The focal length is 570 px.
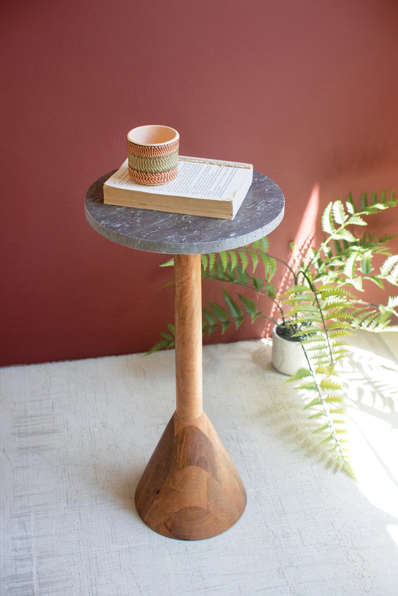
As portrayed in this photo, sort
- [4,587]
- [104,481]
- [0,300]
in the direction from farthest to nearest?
1. [0,300]
2. [104,481]
3. [4,587]

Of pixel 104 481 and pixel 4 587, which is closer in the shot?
pixel 4 587

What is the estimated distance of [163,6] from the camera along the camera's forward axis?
1605mm

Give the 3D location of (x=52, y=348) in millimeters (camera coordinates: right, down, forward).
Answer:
(-551, 192, 2127)

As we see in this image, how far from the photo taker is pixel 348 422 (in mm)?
1862

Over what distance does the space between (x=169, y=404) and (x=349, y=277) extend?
0.75 m

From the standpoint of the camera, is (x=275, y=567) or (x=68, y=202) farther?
(x=68, y=202)

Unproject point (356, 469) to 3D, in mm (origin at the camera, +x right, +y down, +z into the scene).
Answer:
(476, 518, 1708)

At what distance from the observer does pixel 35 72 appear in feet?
5.37

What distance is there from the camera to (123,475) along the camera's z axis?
1687mm

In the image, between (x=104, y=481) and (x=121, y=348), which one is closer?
(x=104, y=481)

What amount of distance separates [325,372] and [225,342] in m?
0.71

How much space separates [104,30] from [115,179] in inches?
26.6

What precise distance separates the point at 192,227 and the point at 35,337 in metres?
1.18

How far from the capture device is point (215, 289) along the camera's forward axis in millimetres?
2109

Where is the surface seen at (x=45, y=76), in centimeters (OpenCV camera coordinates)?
(-45, -65, 165)

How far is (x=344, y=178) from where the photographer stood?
77.8 inches

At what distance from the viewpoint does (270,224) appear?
1132 millimetres

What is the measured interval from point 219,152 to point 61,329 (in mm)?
859

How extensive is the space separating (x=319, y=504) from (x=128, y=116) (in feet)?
4.20

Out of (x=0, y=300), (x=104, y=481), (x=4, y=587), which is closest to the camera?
(x=4, y=587)

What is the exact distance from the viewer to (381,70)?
1.81m

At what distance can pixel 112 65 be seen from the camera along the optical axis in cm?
166
